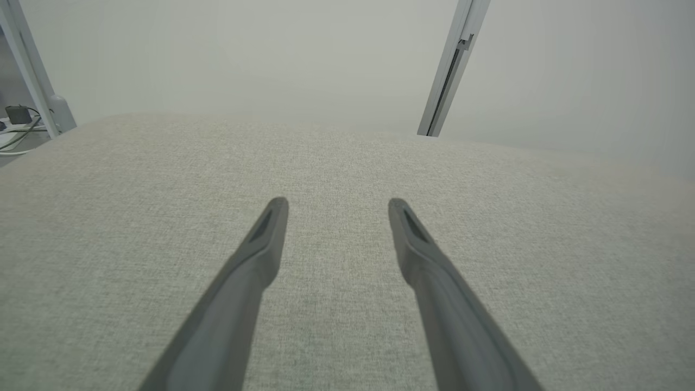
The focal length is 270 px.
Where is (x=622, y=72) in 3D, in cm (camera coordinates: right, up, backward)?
(69.4, 29.0, -63.6)

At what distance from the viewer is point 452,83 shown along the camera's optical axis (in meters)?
0.674

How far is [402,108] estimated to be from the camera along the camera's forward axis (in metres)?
0.697

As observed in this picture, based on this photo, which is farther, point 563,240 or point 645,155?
point 645,155

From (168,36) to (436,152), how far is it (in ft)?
2.097

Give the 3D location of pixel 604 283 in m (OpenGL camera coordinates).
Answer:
(0.209, -0.077, -0.207)

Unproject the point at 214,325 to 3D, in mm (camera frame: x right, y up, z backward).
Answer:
(-30, -31, -60)

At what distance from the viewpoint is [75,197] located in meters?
0.216

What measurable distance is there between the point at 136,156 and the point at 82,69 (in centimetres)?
60.9

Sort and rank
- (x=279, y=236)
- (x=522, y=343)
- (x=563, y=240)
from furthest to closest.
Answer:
(x=563, y=240) → (x=522, y=343) → (x=279, y=236)

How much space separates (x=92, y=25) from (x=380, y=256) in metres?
0.815

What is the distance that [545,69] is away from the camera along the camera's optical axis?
64.5 centimetres

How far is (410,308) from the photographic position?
6.72 inches

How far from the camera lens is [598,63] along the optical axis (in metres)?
0.629

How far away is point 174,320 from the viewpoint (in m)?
0.149

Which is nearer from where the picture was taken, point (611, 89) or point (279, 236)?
point (279, 236)

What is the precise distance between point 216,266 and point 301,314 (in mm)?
68

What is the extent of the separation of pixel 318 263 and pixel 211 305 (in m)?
0.129

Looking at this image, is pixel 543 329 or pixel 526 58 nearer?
pixel 543 329

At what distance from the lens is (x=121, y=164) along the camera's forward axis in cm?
26.1

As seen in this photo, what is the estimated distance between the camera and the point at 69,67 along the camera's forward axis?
2.047 feet

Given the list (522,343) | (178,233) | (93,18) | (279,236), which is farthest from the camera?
(93,18)

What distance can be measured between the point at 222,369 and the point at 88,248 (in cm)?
19.6
